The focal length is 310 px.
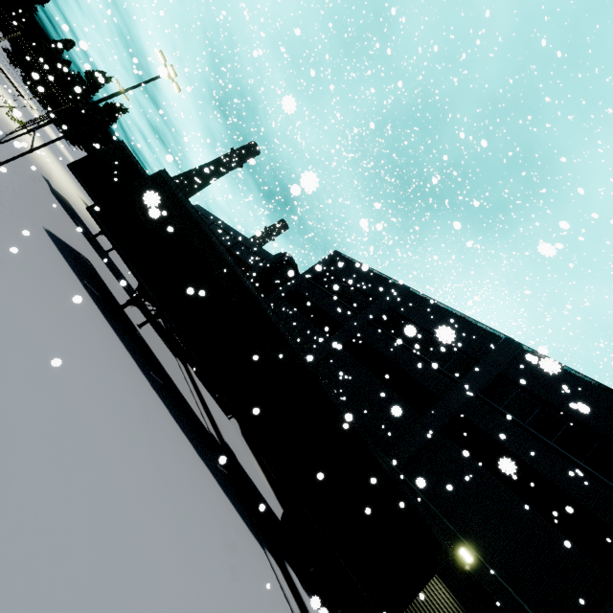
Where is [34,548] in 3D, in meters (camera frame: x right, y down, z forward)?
(-2.52, 2.25, 2.85)

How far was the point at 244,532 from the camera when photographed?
796cm

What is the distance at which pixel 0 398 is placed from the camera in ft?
12.0

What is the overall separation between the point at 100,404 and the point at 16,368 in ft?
5.46

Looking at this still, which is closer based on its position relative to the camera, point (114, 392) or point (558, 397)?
point (114, 392)

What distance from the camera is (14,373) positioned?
4164mm

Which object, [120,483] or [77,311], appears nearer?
[120,483]

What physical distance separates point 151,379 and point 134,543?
5.88m

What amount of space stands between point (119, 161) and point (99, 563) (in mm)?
16947

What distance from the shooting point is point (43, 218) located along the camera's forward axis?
405 inches

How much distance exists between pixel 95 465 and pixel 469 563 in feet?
46.5

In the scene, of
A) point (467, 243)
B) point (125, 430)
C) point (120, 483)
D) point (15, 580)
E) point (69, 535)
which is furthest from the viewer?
point (467, 243)

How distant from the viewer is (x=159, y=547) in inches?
176

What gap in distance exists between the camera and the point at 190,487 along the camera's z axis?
6773 mm

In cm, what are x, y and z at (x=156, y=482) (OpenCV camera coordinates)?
(-275, 323, 563)

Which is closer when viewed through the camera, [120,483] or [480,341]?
[120,483]

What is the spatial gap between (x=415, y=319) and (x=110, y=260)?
18.8 meters

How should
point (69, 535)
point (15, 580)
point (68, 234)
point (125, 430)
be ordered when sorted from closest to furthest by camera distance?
point (15, 580) → point (69, 535) → point (125, 430) → point (68, 234)

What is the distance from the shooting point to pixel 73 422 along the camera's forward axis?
4.58 metres

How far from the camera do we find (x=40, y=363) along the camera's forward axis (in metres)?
4.83

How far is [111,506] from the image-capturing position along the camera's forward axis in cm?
413

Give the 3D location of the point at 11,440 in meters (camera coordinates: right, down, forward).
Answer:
(-3.29, 1.49, 3.42)

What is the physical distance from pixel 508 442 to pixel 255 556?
12709mm
